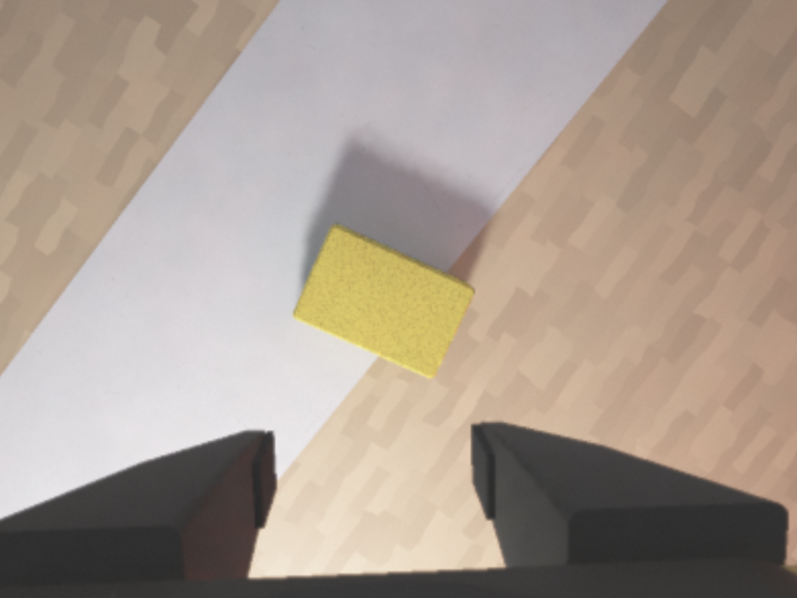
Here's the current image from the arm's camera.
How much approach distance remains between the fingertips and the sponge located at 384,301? Estimated 26.5 cm.
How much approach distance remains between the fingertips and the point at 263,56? Estimated 29.6 cm.
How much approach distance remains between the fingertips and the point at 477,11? Estimated 29.7 cm.
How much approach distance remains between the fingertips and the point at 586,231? Estimated 29.8 cm.
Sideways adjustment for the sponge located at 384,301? My estimate is 1.1 cm right.
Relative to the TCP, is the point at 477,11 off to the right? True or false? true
